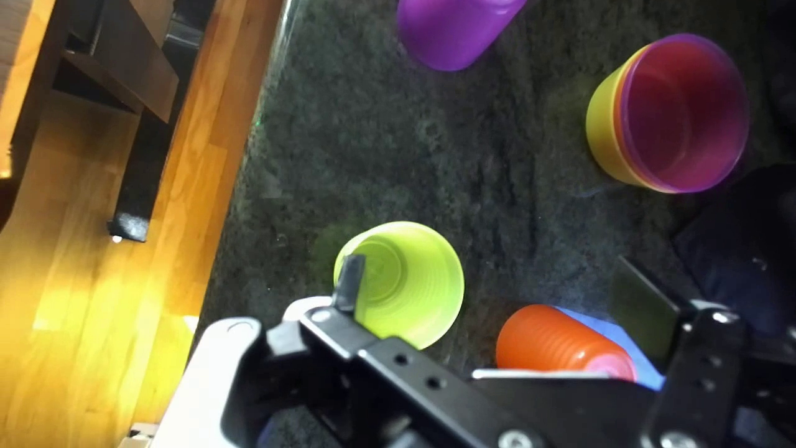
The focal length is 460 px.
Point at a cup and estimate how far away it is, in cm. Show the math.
Position in the image: (545, 341)
Edges: (499, 334), (618, 345)
Size in the image = sqrt((618 - 499)^2 + (345 - 334)^2) = 120 px
Actual size: about 9.1 cm
Distance = focal length * actual size / size in the image = 460 * 9.1 / 120 = 34.9 cm
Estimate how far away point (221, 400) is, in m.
0.087
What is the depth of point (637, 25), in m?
0.410
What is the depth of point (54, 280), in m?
1.083
